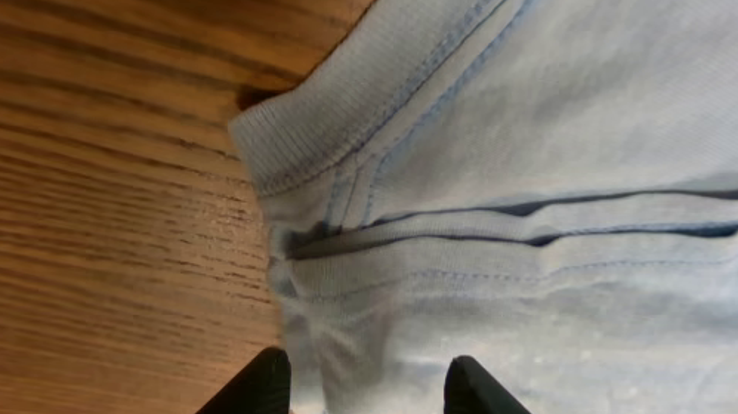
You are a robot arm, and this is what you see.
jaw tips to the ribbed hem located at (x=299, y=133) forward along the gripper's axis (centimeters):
3
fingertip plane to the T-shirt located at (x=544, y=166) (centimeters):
3
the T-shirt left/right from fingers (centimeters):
4 to the right
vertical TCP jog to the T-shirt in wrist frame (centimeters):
3 up
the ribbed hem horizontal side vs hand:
left
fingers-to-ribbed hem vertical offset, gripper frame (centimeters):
4 up
